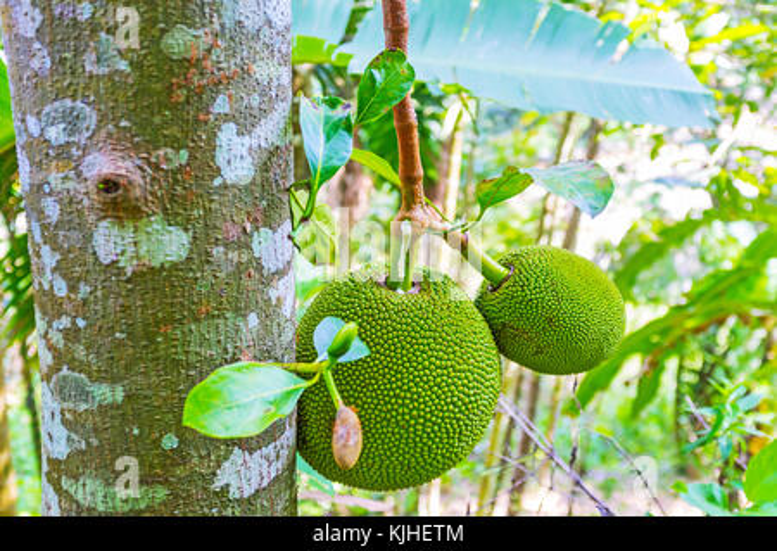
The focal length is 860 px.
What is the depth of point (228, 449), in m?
0.554
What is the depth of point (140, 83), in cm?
51.9
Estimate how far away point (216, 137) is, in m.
0.540
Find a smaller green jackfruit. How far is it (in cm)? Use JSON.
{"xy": [553, 311], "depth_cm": 75.3}
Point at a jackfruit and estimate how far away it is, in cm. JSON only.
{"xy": [401, 380], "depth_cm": 62.8}
